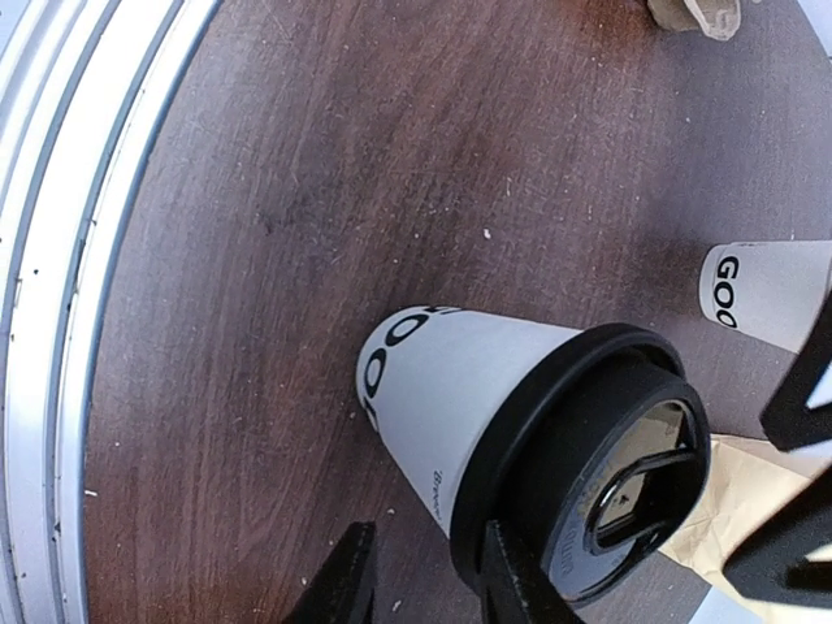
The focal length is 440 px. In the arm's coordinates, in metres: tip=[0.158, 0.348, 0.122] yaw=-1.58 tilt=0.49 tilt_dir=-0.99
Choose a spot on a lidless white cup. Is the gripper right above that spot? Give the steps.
Lidless white cup: at (763, 291)
Spot straight below the gripper: (328, 399)
Offset right in the picture ≈ 0.263 m
Offset up in the picture ≈ 0.040 m
Picture right, in the arm's axes = (cos(yaw), sin(yaw)) = (cos(-1.58), sin(-1.58)) = (-0.009, -1.000)
Picture up, in the arm's axes = (-sin(yaw), cos(yaw)) = (1.000, -0.009)
Move = offset right * picture right + offset up * picture up = 0.263 * (-0.009, -1.000) + 0.040 * (1.000, -0.009) = (0.038, -0.263) m
New position = tip + move = (0.158, 0.348) + (0.038, -0.263) = (0.196, 0.085) m
Length of the move = sqrt(0.038^2 + (-0.263)^2) = 0.266 m
Lined up (within 0.02 m)? 0.266 >= 0.02, so no
